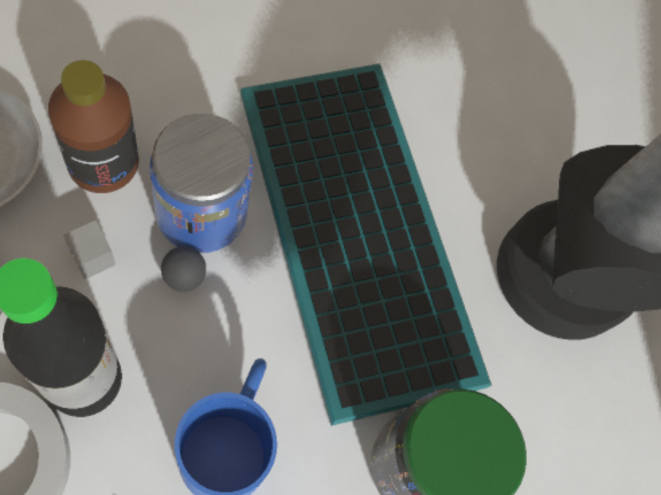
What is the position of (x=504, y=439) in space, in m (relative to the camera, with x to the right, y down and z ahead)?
(0.111, 0.124, 0.536)

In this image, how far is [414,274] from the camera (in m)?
0.667

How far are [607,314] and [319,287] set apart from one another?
22.7 cm

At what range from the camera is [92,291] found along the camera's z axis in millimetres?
638

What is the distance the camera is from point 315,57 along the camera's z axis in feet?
2.452

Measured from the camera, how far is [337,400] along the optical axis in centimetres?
62.4

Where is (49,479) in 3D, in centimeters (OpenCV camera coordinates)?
(-19.9, 16.5, 56.1)

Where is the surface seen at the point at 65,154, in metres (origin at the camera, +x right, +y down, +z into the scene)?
(-0.209, -0.073, 0.622)

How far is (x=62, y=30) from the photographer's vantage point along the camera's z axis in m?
0.719

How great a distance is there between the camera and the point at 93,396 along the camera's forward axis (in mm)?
552

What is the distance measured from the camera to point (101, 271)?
0.644 m

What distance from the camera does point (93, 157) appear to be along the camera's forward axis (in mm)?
608

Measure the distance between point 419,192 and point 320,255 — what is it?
0.344 feet

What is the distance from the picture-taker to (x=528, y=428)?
2.143 feet
